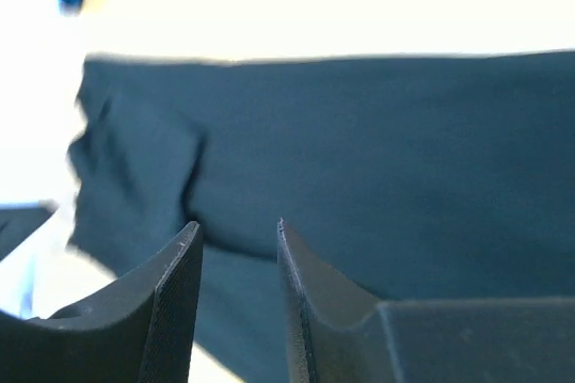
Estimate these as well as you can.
Operator: How deep is the black cloth at (433, 177) relative to the fingertips, in the gripper's pointing direction?
[a] 28 mm
[b] 55 mm
[c] 108 mm
Robot: [b]
Operator: How far should you strafe to line up with the black cloth at (433, 177)?
[a] 98 mm right
[b] 98 mm left
Robot: [a]
